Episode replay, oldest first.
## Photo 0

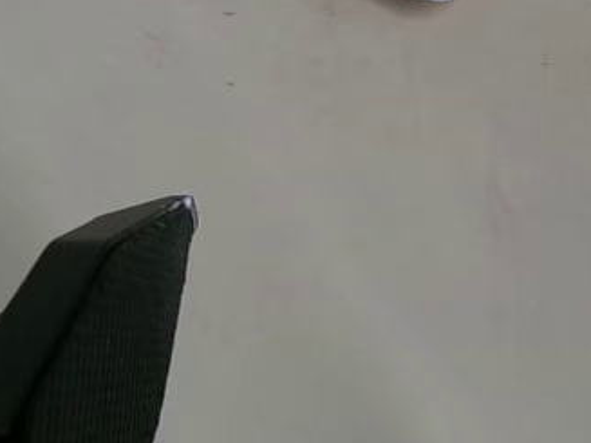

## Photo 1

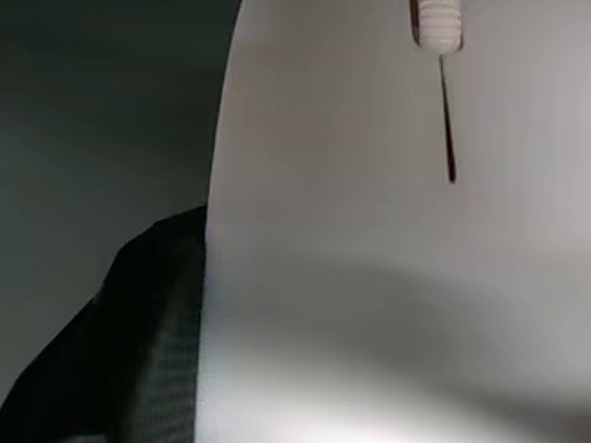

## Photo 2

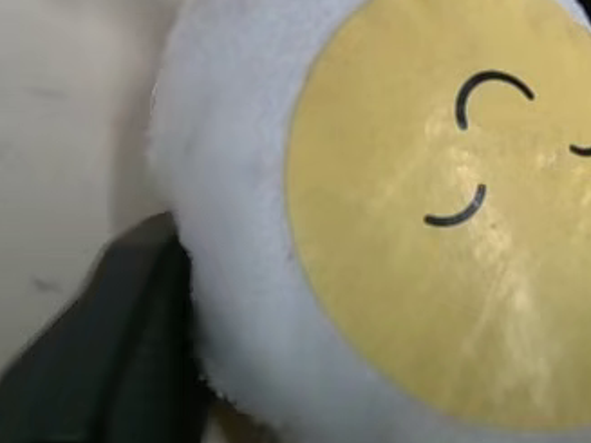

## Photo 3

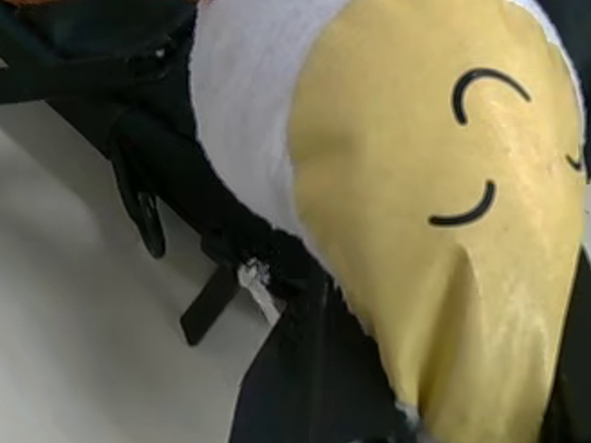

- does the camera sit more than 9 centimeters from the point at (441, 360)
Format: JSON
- {"value": false}
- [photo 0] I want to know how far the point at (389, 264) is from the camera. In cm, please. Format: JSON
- {"value_cm": 19.1}
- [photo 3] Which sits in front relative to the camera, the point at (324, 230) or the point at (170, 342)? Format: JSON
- {"value": "point at (324, 230)"}
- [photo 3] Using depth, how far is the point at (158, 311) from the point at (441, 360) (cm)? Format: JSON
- {"value_cm": 10.9}
